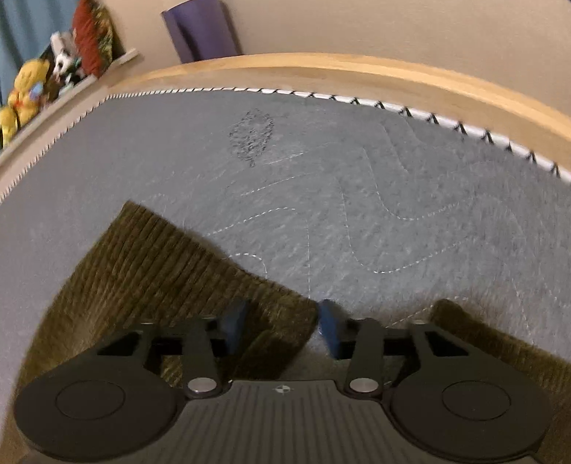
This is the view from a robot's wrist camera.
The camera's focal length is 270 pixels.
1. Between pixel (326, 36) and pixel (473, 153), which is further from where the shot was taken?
pixel (326, 36)
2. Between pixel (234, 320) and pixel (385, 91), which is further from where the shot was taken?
pixel (385, 91)
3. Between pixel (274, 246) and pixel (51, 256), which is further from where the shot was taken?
pixel (51, 256)
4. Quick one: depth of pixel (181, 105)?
roughly 41.6 centimeters
